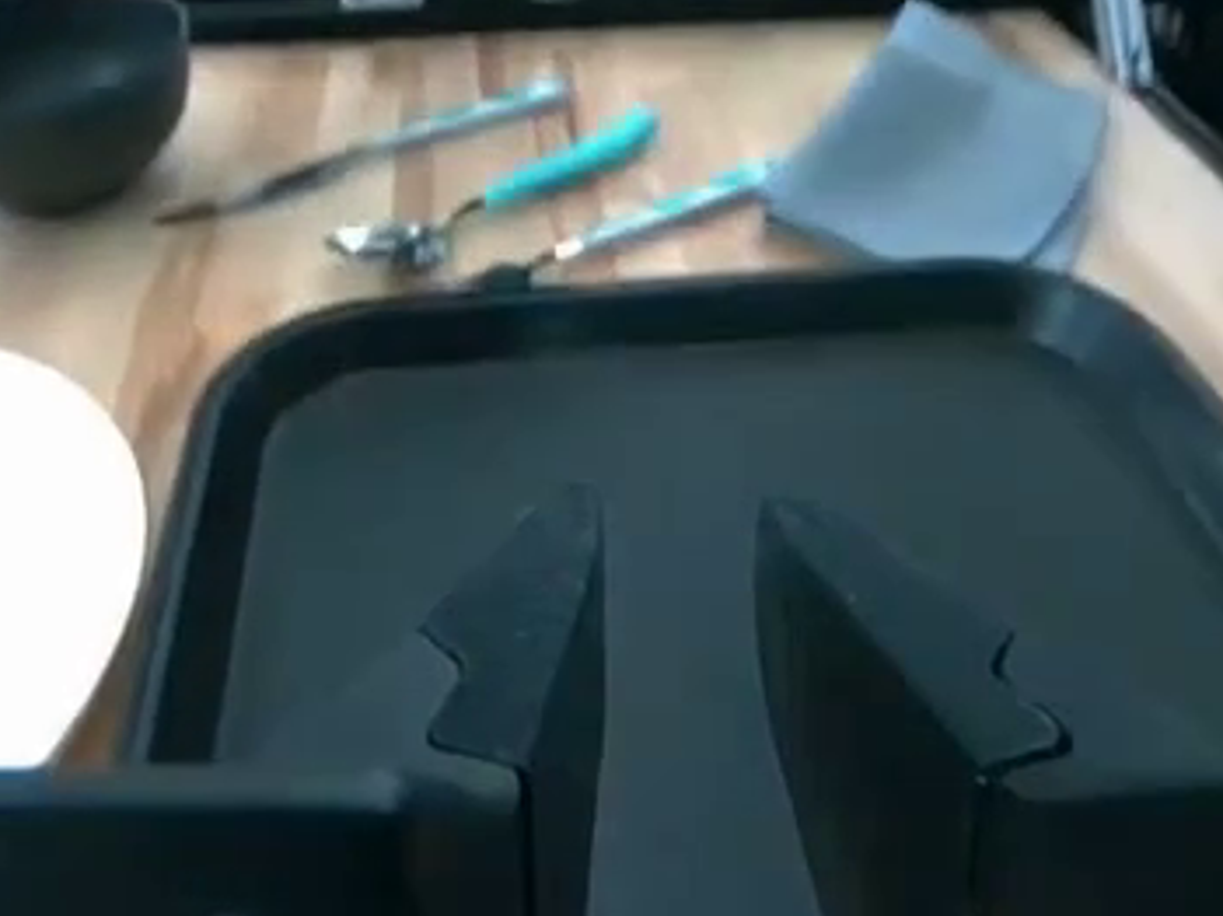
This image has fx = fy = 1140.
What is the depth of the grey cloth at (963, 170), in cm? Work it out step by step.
Real size ≈ 12.6 cm
Edge pixels: (836, 107), (1080, 229)
Apparent size = √((1080 − 836)² + (229 − 107)²) = 273 px
Depth = focal length × real size / apparent size = 1140 × 12.6 / 273 = 52.6 cm
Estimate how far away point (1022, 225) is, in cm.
51.0
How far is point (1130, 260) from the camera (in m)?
0.508
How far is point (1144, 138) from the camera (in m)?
0.599
